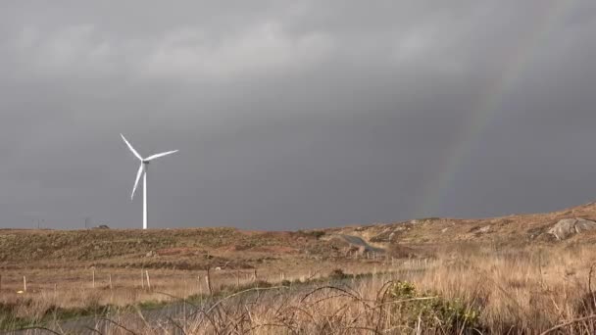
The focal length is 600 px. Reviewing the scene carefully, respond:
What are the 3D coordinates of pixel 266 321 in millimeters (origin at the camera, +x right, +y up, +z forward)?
(-271, -1313, 5086)

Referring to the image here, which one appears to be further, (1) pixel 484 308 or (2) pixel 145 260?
(2) pixel 145 260

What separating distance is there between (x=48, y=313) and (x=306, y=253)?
58.7 m

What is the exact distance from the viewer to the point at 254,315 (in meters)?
5.45

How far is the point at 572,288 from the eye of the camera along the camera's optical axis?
8742 millimetres

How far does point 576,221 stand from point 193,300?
61.6 meters

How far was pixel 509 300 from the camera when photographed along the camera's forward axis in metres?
7.62

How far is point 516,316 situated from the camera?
704 cm

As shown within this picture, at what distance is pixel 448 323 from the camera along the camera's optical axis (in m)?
5.87

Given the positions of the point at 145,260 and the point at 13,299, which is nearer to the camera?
the point at 13,299

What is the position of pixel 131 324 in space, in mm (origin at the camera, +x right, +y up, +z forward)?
(-1539, -1458, 5539)

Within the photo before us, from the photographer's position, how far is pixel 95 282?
39969mm

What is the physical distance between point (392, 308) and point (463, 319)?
0.88 meters

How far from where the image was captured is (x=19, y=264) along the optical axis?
6888 centimetres

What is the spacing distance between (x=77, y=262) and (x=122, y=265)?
37.0ft

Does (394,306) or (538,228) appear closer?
(394,306)

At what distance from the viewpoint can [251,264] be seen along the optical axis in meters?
54.6

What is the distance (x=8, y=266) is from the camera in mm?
66438

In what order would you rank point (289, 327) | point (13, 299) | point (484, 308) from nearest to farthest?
1. point (289, 327)
2. point (484, 308)
3. point (13, 299)

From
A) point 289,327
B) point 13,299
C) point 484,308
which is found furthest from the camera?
point 13,299

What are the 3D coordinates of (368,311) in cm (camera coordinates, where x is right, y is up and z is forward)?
(64, -132, 549)

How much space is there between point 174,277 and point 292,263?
17431mm

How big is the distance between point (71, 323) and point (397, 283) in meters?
5.06
